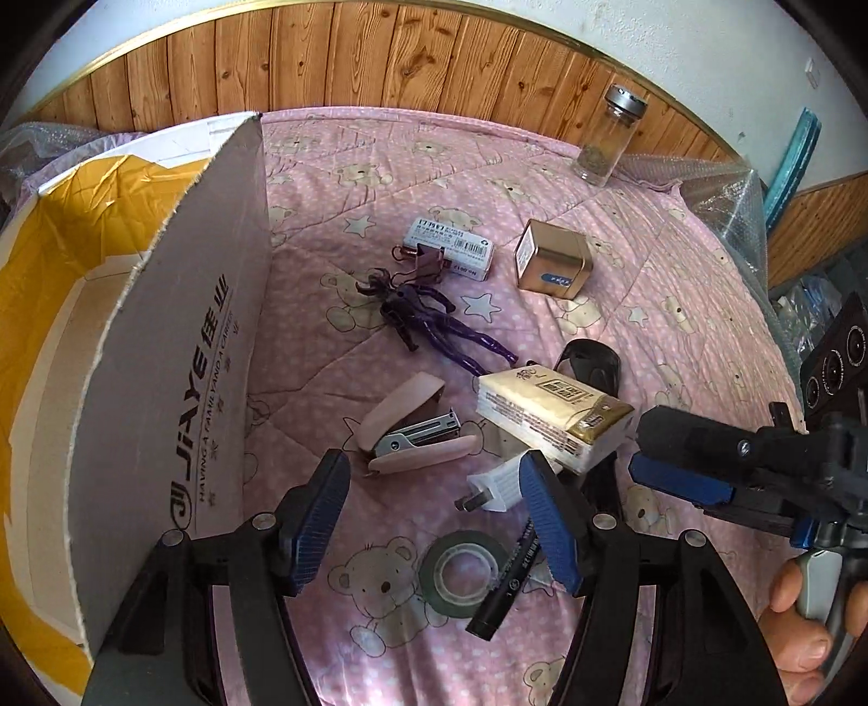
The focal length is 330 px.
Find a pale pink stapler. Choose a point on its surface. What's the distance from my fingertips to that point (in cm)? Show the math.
Where the fingertips would meet: at (433, 455), depth ≈ 13.1 cm
Pale pink stapler: at (399, 432), depth ≈ 16.8 cm
Forward = object depth − fingertip depth = 16.8 − 13.1 = 3.7 cm
Right of the fingertips ≈ -1.7 cm
Down from the fingertips ≈ -0.2 cm
Straight-line distance = √(forward² + right² + down²) = √(3.7² + (-1.7)² + (-0.2)²) = 4.1 cm
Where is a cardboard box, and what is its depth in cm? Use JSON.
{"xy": [553, 256], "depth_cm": 23.2}
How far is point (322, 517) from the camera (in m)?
0.086
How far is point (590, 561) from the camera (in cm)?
6.4
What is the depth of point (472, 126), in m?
0.438
